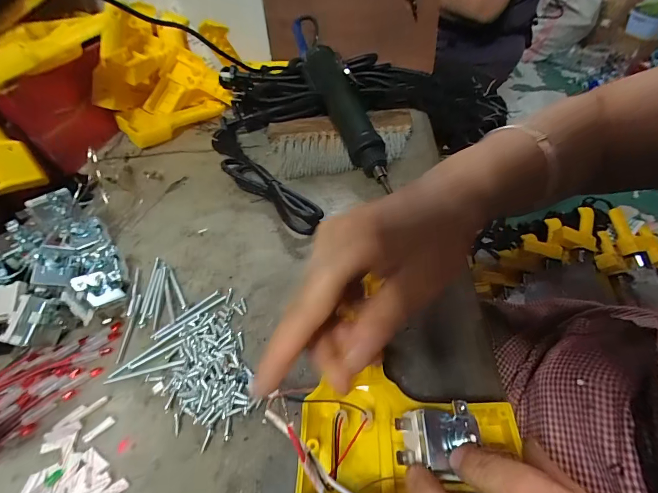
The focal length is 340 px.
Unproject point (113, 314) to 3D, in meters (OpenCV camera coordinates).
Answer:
(-0.181, 0.057, 0.289)

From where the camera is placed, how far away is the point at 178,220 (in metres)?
0.379

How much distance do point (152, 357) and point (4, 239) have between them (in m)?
0.201

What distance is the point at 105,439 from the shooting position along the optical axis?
230mm

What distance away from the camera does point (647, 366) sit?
0.862 ft

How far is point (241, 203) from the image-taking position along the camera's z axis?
393 millimetres

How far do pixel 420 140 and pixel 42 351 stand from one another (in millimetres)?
446

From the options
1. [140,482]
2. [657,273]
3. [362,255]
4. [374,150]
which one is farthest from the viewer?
[657,273]

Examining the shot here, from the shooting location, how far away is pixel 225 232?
360mm

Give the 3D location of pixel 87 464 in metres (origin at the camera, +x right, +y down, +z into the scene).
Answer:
(-0.151, 0.136, 0.217)

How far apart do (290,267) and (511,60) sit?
1.194 m

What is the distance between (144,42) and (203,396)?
560 mm

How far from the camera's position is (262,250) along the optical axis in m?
0.338

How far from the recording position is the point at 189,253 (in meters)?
0.343

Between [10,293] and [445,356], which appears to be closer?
[445,356]

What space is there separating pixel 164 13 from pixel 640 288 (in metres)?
1.359

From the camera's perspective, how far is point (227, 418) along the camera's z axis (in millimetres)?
228

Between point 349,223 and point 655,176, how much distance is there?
0.959ft

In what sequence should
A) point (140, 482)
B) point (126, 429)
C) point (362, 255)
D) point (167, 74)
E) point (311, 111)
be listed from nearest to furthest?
1. point (362, 255)
2. point (140, 482)
3. point (126, 429)
4. point (311, 111)
5. point (167, 74)

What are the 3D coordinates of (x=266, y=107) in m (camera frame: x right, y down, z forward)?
(-0.090, -0.199, 0.482)

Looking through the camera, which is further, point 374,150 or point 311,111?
point 311,111

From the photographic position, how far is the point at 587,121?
258 mm

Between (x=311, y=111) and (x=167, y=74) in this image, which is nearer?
(x=311, y=111)
